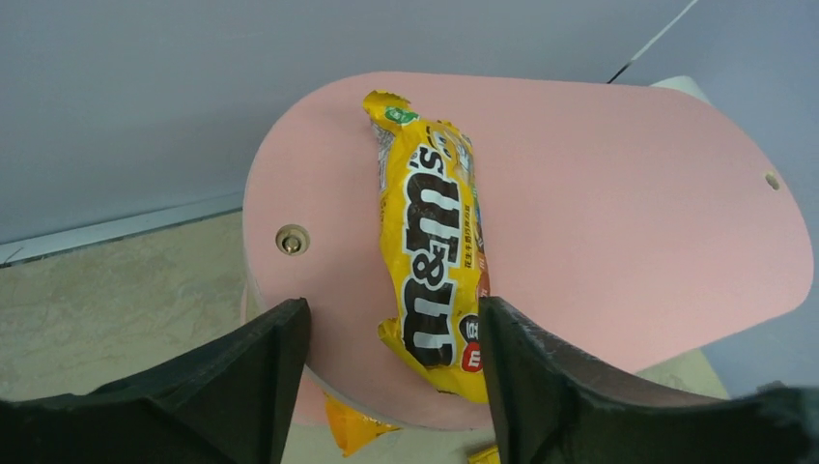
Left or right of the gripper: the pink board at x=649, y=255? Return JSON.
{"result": "right"}
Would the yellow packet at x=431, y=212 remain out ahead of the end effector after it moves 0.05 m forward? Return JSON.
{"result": false}
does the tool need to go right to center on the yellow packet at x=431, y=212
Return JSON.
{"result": true}
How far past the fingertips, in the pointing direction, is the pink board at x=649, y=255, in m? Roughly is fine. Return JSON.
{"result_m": 0.07}
